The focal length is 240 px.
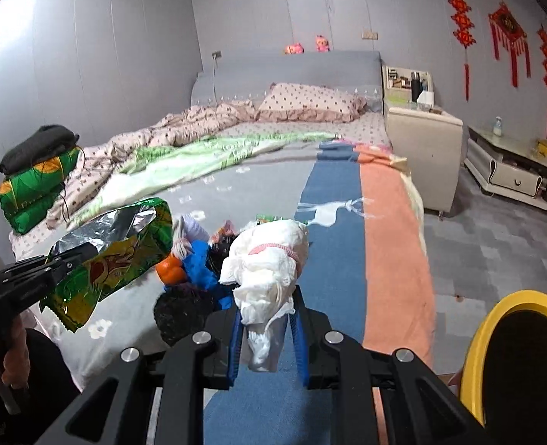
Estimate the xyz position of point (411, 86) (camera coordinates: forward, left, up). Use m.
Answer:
(1.506, -1.169, 1.160)

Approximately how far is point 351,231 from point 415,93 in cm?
178.9

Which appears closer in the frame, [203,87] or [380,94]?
[380,94]

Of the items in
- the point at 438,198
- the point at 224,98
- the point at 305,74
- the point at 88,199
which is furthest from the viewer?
the point at 224,98

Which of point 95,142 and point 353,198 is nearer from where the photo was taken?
point 353,198

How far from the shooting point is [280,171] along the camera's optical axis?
66.3 centimetres

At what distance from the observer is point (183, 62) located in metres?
2.102

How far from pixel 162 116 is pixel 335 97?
1.688 metres

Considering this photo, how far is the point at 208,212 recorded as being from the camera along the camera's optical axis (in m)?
0.524

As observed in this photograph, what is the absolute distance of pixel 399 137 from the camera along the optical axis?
1082 millimetres

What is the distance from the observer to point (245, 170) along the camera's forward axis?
71.9 cm

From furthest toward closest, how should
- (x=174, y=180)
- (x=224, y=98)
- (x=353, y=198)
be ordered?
1. (x=224, y=98)
2. (x=174, y=180)
3. (x=353, y=198)

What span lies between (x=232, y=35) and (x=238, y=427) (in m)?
3.036

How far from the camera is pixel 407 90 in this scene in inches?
60.01

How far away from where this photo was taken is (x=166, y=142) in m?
1.259

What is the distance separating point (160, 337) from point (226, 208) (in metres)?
0.337

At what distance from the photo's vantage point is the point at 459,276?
0.820 m

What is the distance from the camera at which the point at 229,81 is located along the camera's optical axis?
2.124 meters

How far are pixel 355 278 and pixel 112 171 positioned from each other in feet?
3.939

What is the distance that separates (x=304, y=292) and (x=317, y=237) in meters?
0.113

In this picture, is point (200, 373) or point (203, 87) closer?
point (200, 373)

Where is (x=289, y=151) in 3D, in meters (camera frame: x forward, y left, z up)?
(0.810, -0.058, 0.252)

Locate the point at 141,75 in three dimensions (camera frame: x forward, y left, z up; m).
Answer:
(1.671, 1.248, 1.430)
